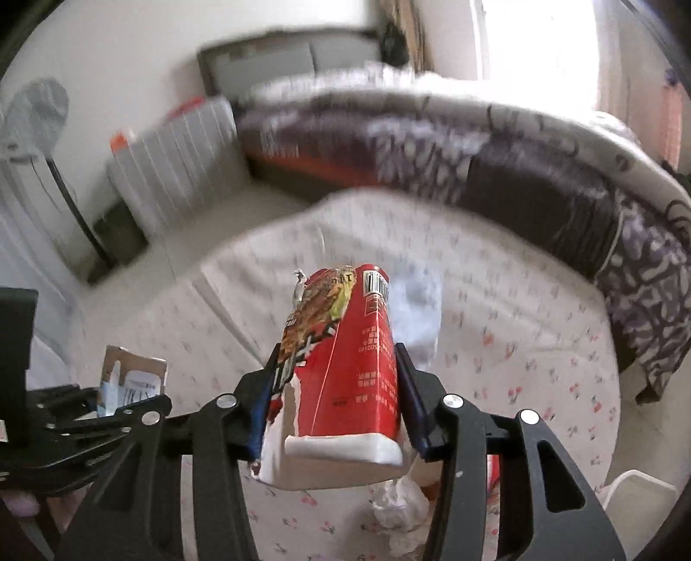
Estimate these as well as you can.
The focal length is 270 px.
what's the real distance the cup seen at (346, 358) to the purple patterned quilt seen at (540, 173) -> 0.428 m.
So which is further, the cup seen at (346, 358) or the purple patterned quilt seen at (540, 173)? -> The purple patterned quilt.
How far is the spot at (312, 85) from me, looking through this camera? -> 1.232 m.
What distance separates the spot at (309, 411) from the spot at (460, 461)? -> 0.048 m.
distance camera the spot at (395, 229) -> 0.377 m.
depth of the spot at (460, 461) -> 0.049 m.
